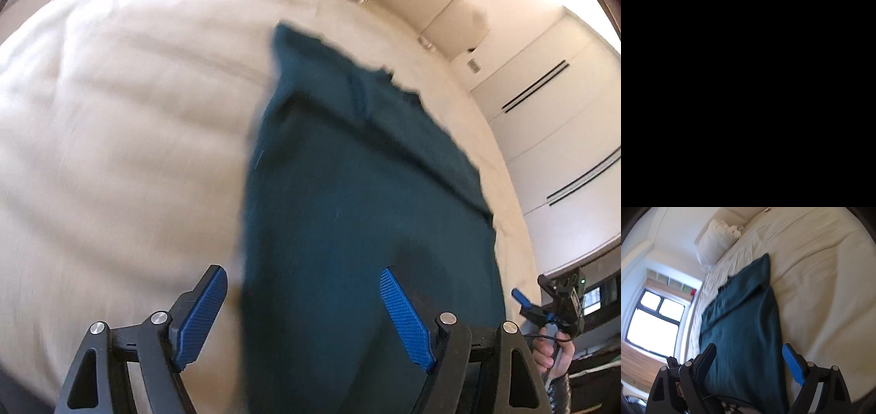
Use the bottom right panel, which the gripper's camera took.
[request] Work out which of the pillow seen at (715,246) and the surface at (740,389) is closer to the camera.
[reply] surface at (740,389)
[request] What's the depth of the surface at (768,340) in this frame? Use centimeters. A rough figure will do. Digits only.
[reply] 17
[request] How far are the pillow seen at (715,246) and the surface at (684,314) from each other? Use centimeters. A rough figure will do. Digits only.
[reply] 208
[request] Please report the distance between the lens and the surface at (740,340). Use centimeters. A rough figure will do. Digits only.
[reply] 24
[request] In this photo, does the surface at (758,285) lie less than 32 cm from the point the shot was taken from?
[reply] Yes.
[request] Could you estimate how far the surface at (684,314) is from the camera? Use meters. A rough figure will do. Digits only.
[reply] 2.32
